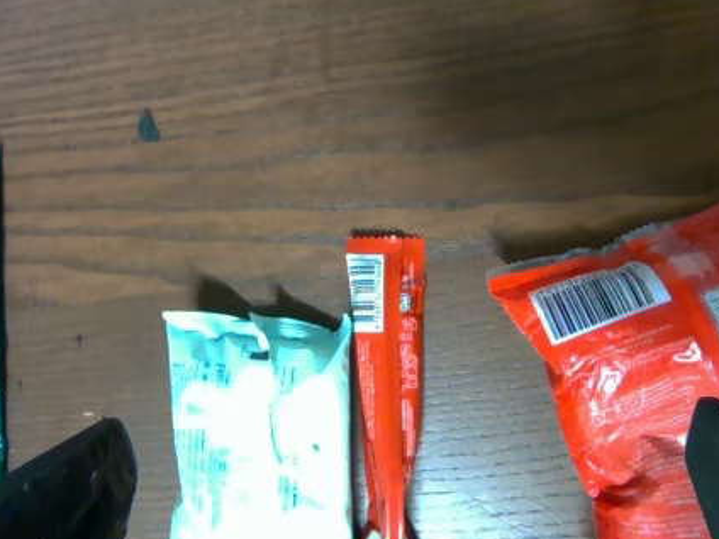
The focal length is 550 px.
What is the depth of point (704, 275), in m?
0.192
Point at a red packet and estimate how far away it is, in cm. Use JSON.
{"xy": [385, 258], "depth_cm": 23.0}
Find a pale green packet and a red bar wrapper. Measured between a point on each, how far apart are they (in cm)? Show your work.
Pale green packet: pixel (260, 366), depth ~ 21.8 cm
Red bar wrapper: pixel (657, 317), depth ~ 18.9 cm
Gap across the image ~ 14.5 cm
Depth gap = 21.8 - 18.9 = 2.9 cm
Distance = sqrt(gap across the image**2 + depth gap**2) = sqrt(14.5**2 + 2.9**2) = 14.8 cm
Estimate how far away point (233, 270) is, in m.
0.248
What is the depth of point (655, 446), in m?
0.196
